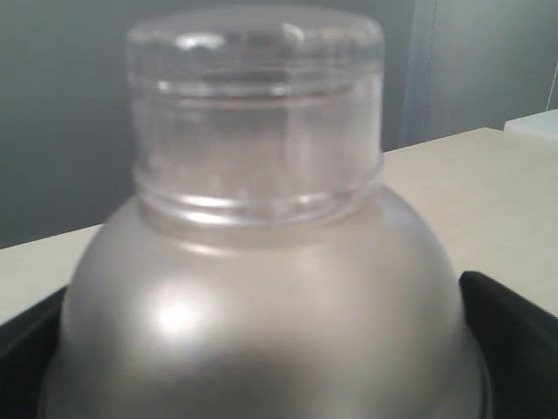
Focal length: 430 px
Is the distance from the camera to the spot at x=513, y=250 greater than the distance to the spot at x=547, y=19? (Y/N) N.
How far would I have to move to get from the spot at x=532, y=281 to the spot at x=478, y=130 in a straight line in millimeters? 487 millimetres.
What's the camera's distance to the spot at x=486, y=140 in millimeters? 740 millimetres.
